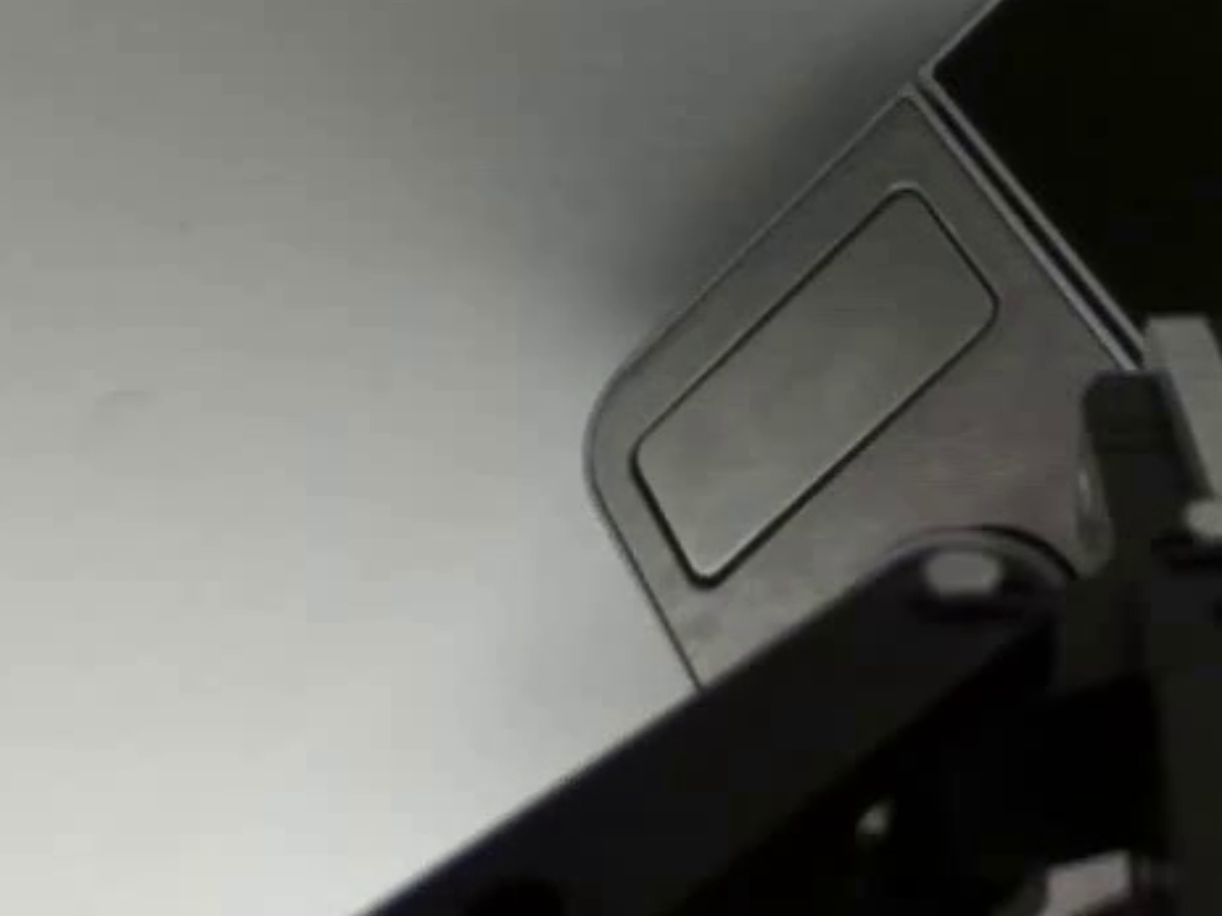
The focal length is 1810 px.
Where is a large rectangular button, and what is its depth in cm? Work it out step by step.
Location: (814, 389)
Edges: (664, 520), (956, 245)
Apparent span = √((956 - 664)² + (520 - 245)²) = 401 px
Actual span ≈ 5.9 cm
Depth = focal length · actual span / apparent span = 1810 · 5.9 / 401 = 26.6 cm
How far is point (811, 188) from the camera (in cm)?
26.6
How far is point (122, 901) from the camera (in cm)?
33.1
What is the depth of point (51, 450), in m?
0.24
